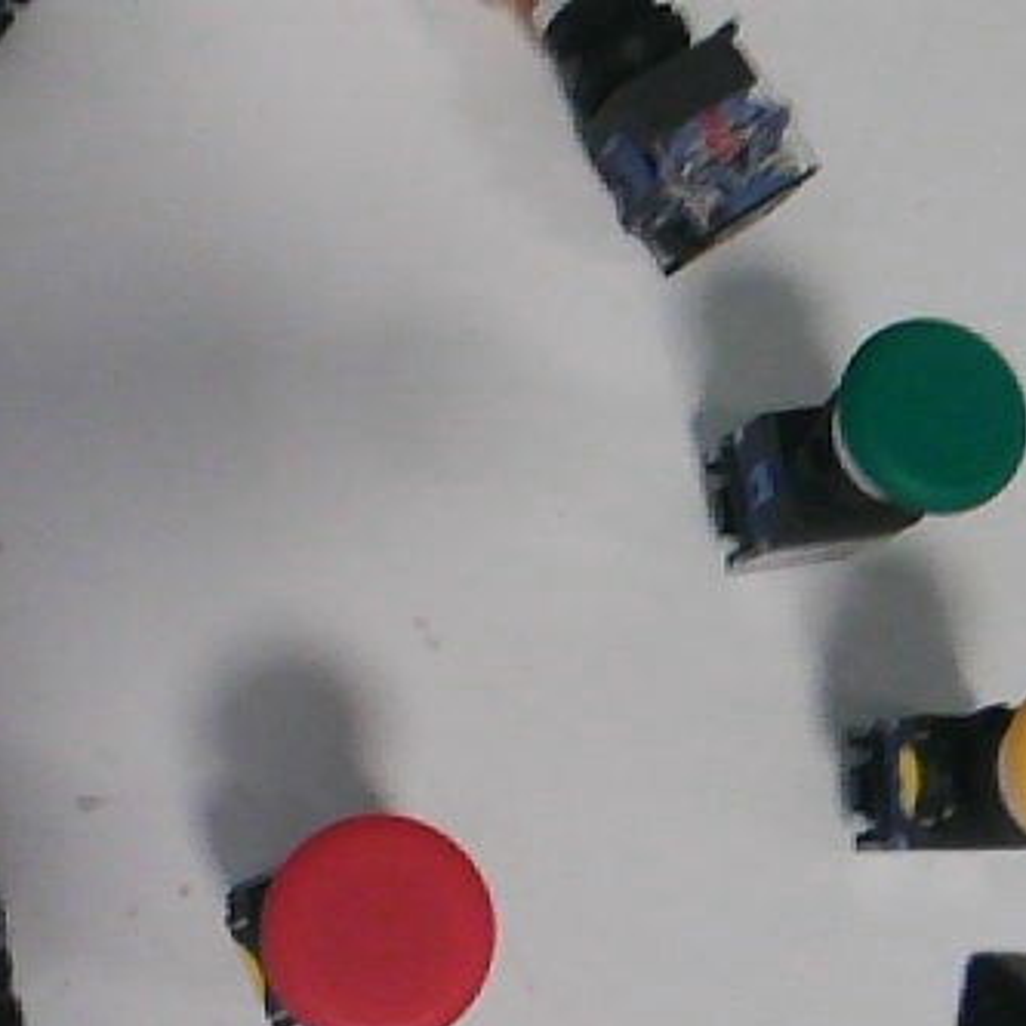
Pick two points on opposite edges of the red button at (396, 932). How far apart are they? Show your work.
Real size ≈ 3.7 cm
Opposite edges: (263, 932), (494, 932)
Size in pixels = 494 − 263 = 231 px
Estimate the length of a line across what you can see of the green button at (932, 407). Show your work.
Real size ≈ 3.7 cm
Opposite edges: (932, 321), (932, 513)
Size in pixels = 513 − 321 = 192 px
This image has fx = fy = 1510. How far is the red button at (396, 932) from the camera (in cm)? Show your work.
Distance = focal length × real size ÷ size in pixels = 1510 × 3.7 ÷ 231 = 24.2 cm
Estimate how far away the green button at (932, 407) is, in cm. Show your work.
Distance = focal length × real size ÷ size in pixels = 1510 × 3.7 ÷ 192 = 29.1 cm
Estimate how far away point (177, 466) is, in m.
0.32
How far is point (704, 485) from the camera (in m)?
0.35
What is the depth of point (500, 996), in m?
0.32
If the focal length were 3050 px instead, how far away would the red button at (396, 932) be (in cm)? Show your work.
Distance = focal length × real size ÷ size in pixels = 3050 × 3.7 ÷ 231 = 48.9 cm
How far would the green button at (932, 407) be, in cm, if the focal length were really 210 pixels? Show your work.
Distance = focal length × real size ÷ size in pixels = 210 × 3.7 ÷ 192 = 4.0 cm
